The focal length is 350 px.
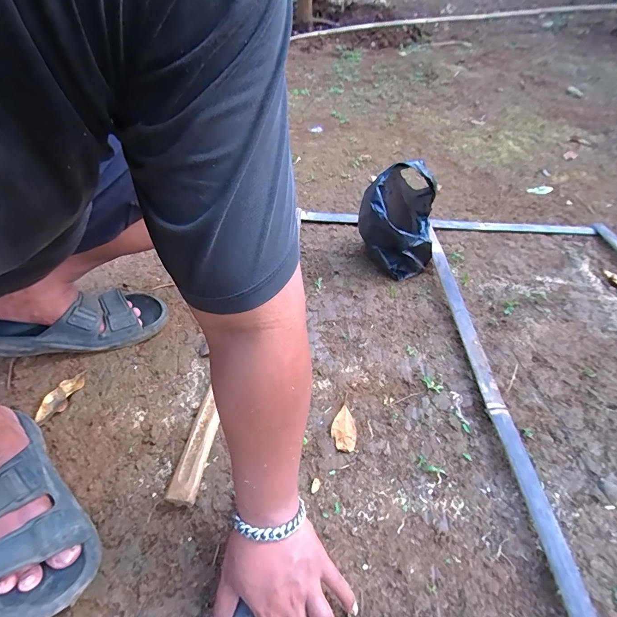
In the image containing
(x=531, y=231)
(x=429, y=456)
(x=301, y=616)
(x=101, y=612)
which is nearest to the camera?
(x=301, y=616)

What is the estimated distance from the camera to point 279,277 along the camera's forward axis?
241mm

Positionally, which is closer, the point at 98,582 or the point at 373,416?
the point at 98,582

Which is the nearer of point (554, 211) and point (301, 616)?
point (301, 616)

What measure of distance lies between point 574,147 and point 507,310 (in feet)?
3.406

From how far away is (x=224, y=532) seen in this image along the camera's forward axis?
16.78 inches

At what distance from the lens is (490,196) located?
106.5cm

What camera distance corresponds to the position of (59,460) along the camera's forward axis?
0.484 m

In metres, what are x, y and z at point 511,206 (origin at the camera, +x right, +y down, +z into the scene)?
(0.584, -0.293, 1.021)

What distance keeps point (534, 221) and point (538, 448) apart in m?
0.682

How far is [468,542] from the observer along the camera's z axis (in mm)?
429

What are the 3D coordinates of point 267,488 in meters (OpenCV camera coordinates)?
(-0.038, 0.166, 0.321)

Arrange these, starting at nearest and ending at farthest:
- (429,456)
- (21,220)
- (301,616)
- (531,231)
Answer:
(21,220) < (301,616) < (429,456) < (531,231)

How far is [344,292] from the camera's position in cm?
73.6

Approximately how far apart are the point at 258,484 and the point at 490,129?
1.663m

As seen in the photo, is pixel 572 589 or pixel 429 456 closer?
pixel 572 589

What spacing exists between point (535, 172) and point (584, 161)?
9.29 inches

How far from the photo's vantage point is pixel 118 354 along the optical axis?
0.606 m

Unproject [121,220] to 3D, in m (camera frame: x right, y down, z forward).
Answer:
(-0.244, -0.114, 0.459)

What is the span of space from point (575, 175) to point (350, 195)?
77.4 cm

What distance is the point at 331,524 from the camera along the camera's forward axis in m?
0.438

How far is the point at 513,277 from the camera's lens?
799 mm

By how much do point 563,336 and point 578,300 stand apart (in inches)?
5.06
